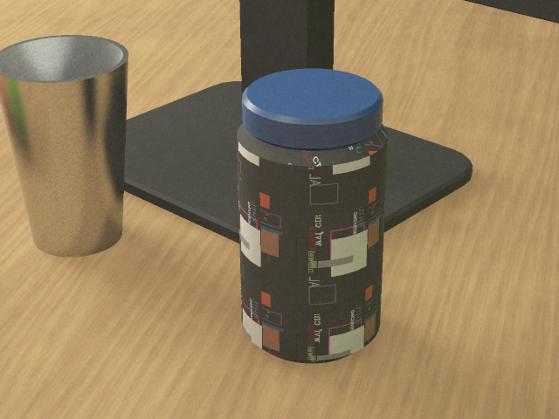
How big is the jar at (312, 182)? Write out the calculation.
True span ≈ 13.7 cm
Endpoints: (312, 68), (312, 362)
Span in the image = 362 − 68 = 294 px
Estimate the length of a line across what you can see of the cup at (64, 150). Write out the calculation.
True span ≈ 12.2 cm
Endpoints: (64, 35), (64, 256)
Span in the image = 256 − 35 = 221 px
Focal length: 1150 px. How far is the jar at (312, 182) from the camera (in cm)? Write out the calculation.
Distance from the camera = focal length × true span ÷ span in the image = 1150 × 13.7 ÷ 294 = 53.6 cm
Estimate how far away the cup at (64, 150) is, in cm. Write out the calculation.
Distance from the camera = focal length × true span ÷ span in the image = 1150 × 12.2 ÷ 221 = 63.5 cm
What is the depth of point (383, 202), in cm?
52.4
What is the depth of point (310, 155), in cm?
49.1
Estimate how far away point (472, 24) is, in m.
0.98
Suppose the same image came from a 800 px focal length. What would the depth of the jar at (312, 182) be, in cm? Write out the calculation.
Distance from the camera = focal length × true span ÷ span in the image = 800 × 13.7 ÷ 294 = 37.3 cm
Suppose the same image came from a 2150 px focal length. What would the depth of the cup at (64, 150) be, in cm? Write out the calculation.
Distance from the camera = focal length × true span ÷ span in the image = 2150 × 12.2 ÷ 221 = 118.7 cm
